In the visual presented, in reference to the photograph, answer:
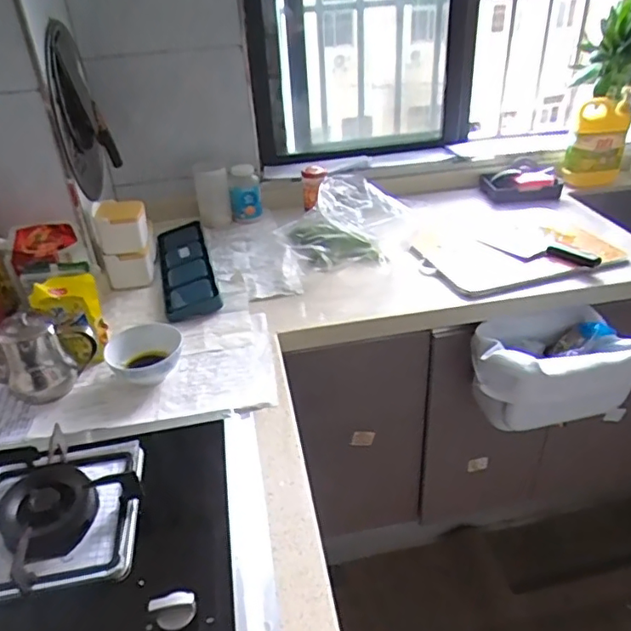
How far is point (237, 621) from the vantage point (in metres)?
0.60

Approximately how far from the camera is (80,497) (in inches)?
27.01

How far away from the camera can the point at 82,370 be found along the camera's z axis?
96.9cm

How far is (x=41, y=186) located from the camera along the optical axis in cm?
105.3

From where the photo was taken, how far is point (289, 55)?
1424 mm

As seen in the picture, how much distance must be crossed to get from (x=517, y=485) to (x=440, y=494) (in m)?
0.22

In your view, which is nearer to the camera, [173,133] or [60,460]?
[60,460]

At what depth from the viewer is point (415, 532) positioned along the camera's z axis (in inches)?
58.80

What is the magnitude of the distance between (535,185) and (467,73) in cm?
35.1

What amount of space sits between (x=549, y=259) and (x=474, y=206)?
0.33 meters

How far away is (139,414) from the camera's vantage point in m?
0.88

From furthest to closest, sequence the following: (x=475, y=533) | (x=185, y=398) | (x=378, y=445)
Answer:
(x=475, y=533) > (x=378, y=445) > (x=185, y=398)

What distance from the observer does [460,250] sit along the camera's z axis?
1248mm

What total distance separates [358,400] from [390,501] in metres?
0.33

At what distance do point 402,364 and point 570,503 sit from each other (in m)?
0.82

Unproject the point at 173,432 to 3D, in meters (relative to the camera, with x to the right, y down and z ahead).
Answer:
(-0.210, 0.172, 0.836)

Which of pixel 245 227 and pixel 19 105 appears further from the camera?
pixel 245 227

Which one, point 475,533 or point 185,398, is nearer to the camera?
point 185,398

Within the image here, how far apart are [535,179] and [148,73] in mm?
1041

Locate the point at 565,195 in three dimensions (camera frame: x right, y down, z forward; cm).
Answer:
(69.3, -33.4, 157.6)

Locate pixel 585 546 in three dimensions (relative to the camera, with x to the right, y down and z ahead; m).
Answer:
(0.814, 0.696, 1.710)

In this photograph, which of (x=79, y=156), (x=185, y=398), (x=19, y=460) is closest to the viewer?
(x=19, y=460)

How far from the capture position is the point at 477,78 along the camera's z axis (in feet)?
5.42
